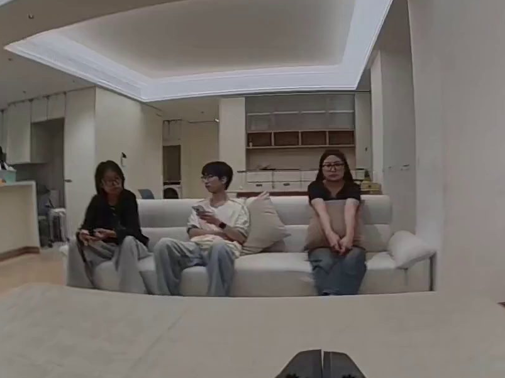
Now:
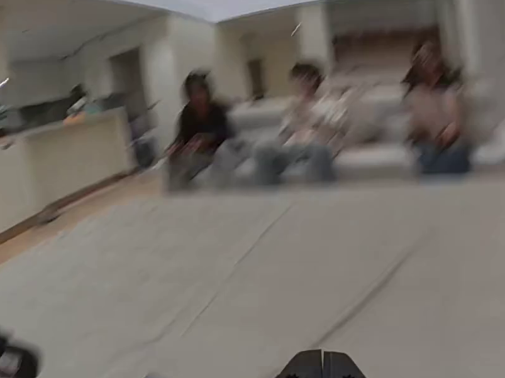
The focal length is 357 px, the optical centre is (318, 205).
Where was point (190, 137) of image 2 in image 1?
[95, 229]
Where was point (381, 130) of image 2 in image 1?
[281, 239]
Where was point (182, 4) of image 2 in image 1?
[113, 80]
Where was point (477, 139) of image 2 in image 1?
[372, 248]
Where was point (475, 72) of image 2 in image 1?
[379, 178]
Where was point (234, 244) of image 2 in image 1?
[126, 350]
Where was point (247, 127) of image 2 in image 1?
[152, 224]
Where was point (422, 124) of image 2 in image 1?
[321, 233]
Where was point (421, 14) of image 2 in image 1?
[335, 118]
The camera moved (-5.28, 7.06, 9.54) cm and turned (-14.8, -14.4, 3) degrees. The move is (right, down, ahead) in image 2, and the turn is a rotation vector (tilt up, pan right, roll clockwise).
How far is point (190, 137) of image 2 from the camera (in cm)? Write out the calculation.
In image 1: (95, 229)
Lens distortion: too large to triangulate
Depth: about 243.3 cm
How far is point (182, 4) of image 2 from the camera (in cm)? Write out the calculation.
In image 1: (113, 80)
Lens distortion: too large to triangulate
Depth: about 464.0 cm
